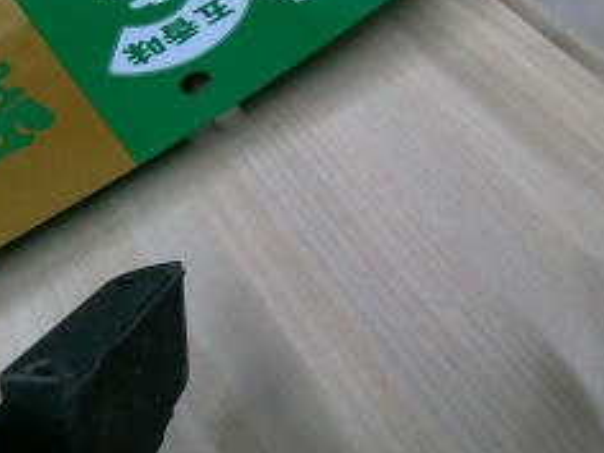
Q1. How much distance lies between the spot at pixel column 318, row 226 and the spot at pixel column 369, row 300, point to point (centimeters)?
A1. 2.1

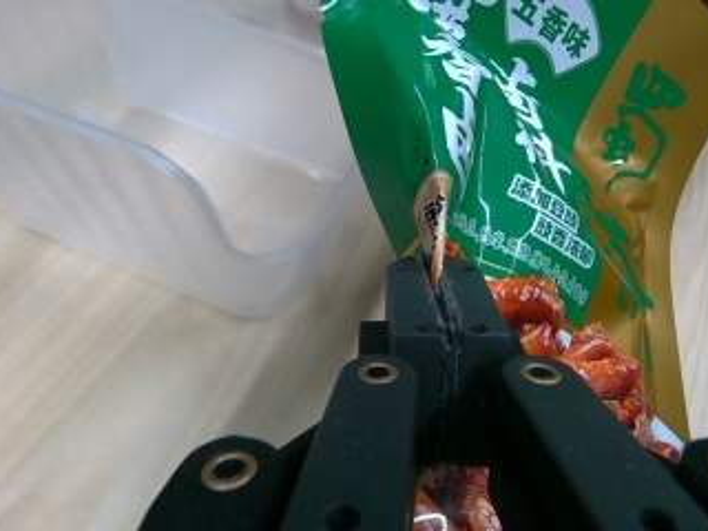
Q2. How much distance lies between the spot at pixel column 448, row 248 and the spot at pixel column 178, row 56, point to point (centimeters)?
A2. 16.1

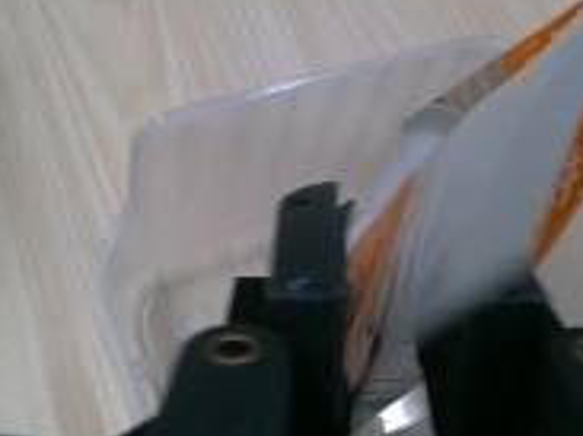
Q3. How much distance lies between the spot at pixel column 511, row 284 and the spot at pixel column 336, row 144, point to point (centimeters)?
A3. 14.6

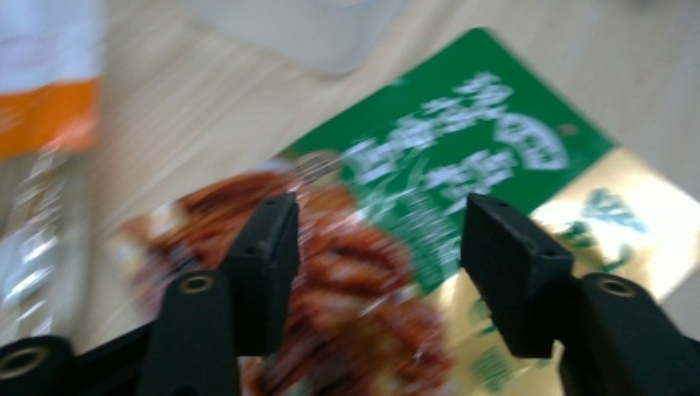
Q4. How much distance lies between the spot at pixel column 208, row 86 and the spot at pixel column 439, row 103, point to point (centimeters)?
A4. 13.4

